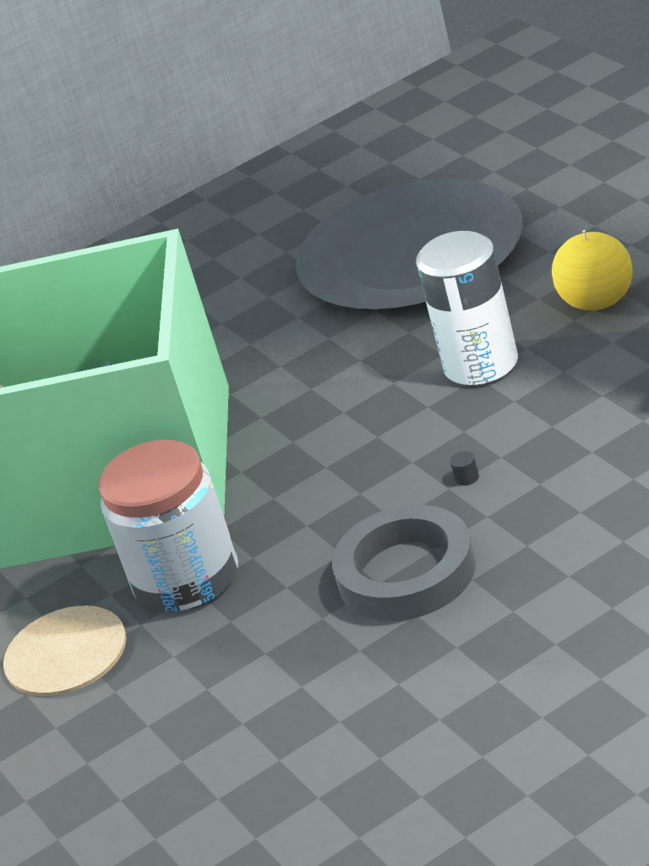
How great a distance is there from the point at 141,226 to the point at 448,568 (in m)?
0.720

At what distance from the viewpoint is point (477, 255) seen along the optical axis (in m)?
1.932

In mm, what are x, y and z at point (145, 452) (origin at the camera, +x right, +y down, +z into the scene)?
(-141, 15, 1833)

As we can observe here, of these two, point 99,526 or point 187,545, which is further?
point 99,526

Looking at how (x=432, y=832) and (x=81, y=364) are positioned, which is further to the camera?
(x=81, y=364)

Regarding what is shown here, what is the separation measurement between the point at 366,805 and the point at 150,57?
112.9 cm

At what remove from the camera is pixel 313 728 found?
1.702m

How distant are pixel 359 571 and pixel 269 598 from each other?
0.244ft

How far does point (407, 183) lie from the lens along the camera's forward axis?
2268mm

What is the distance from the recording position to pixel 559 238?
2.154m

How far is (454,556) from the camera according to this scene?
178.3 cm

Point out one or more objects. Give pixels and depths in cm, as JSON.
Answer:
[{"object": "can", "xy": [467, 308], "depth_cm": 194.4}]

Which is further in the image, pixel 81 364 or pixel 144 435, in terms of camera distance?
pixel 81 364

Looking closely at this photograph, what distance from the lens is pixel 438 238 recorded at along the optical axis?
6.458 ft

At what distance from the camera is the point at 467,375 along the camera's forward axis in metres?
1.986

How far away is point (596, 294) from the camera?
2.010 m

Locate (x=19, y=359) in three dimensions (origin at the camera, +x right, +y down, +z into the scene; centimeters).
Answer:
(-27.0, -6.5, 205.5)

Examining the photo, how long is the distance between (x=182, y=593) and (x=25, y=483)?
0.172 m
